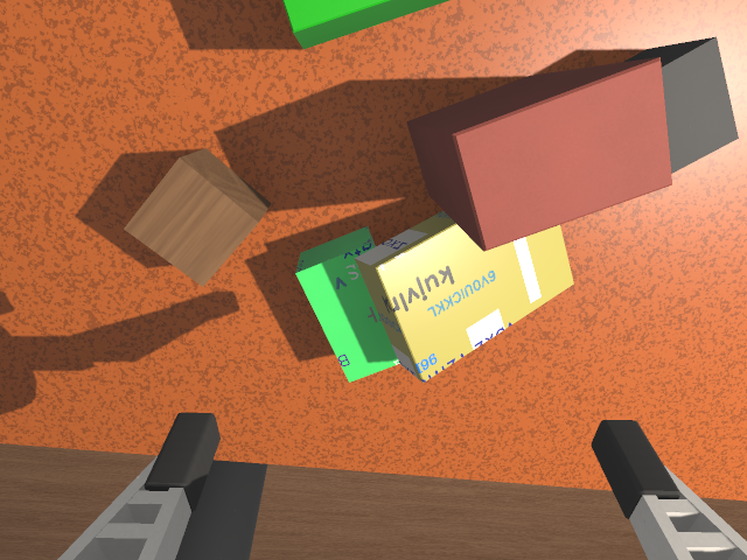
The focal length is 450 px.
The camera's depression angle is 68°.
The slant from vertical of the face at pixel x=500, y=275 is 69°.
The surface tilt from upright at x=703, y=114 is 90°.
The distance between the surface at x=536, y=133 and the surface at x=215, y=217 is 12.3 cm.
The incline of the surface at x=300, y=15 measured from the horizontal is 0°.
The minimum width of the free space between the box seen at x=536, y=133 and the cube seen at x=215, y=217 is 7.3 cm.
